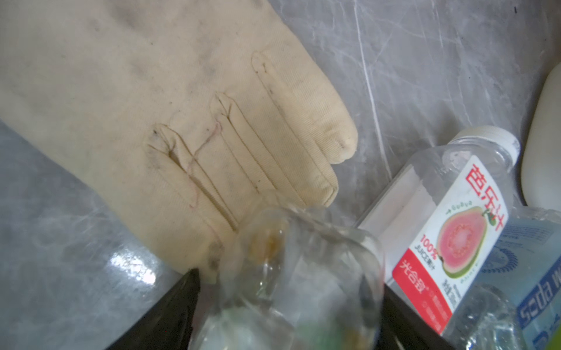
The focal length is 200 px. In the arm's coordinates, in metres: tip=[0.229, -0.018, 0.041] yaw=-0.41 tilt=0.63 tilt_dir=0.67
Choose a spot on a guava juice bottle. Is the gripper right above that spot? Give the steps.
Guava juice bottle: pixel (450, 243)
Where the gripper would land: (264, 262)
Offset right in the image ≈ 0.096 m
Offset up in the image ≈ 0.015 m
Image right, in the arm's axes = (cos(yaw), sin(yaw)) = (cos(-0.41), sin(-0.41)) = (0.917, -0.399)
Image up, in the arm's axes = (-sin(yaw), cos(yaw)) = (0.399, 0.917)
Move = offset right · image right + offset up · image up = 0.096 · (0.917, -0.399) + 0.015 · (0.399, 0.917) = (0.094, -0.025) m
Target = tip + move = (0.229, -0.018) + (0.094, -0.025) = (0.323, -0.043) m
Distance to move = √(0.094² + (-0.025)²) = 0.097 m
Lined up (within 0.02 m)? 0.097 ≥ 0.02, so no
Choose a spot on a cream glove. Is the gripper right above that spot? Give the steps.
Cream glove: pixel (181, 121)
Where the gripper would land: (264, 262)
Offset right in the image ≈ -0.047 m
Offset up in the image ≈ 0.076 m
Image right, in the arm's axes = (cos(yaw), sin(yaw)) = (cos(-0.41), sin(-0.41)) = (0.917, -0.399)
Image up, in the arm's axes = (-sin(yaw), cos(yaw)) = (0.399, 0.917)
Move = offset right · image right + offset up · image up = -0.047 · (0.917, -0.399) + 0.076 · (0.399, 0.917) = (-0.013, 0.088) m
Target = tip + move = (0.229, -0.018) + (-0.013, 0.088) = (0.216, 0.070) m
Distance to move = √((-0.013)² + 0.088²) = 0.089 m
Lined up (within 0.02 m)? 0.089 ≥ 0.02, so no
